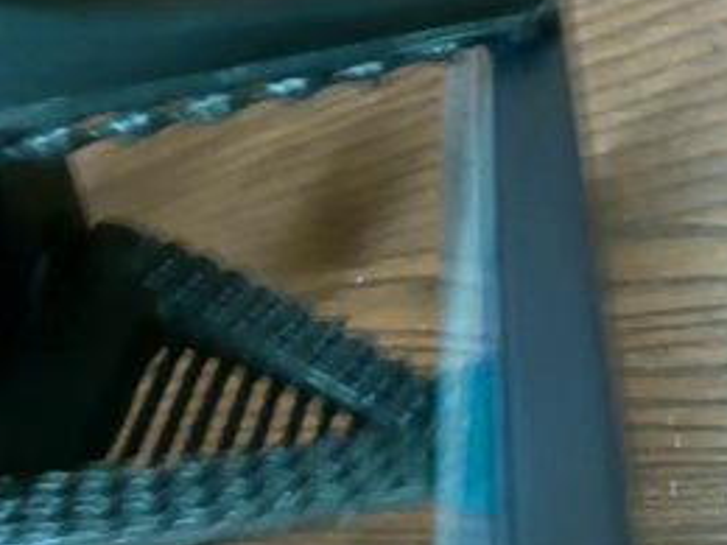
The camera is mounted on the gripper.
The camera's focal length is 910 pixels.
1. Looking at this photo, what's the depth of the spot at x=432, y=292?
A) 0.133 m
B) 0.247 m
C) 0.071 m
B)
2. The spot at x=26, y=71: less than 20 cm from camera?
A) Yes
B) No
A)
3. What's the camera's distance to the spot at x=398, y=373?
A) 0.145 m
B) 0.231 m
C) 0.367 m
A)
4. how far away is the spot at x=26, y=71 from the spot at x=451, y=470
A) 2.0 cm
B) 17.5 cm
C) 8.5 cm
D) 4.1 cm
C)
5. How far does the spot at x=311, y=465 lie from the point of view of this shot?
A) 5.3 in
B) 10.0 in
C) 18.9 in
A)
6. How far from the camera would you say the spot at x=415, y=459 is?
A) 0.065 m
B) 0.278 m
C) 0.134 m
C)
